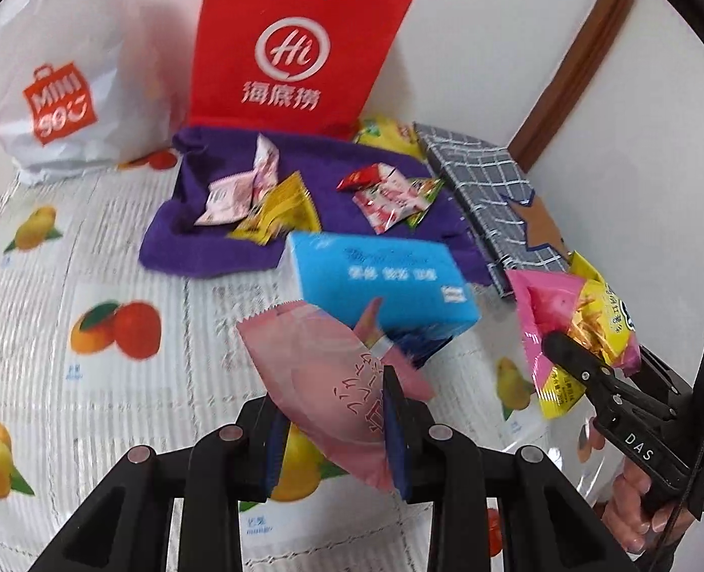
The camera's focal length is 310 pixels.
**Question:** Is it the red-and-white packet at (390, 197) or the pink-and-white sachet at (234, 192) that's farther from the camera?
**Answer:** the red-and-white packet

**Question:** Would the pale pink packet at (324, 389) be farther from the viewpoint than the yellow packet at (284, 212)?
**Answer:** no

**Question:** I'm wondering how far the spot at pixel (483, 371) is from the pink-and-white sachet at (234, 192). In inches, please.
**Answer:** approximately 12.0 in

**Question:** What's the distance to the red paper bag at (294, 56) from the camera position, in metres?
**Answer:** approximately 0.285 m

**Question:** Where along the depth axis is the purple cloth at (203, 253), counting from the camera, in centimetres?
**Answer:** approximately 22.6 cm

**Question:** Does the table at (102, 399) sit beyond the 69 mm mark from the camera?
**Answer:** yes

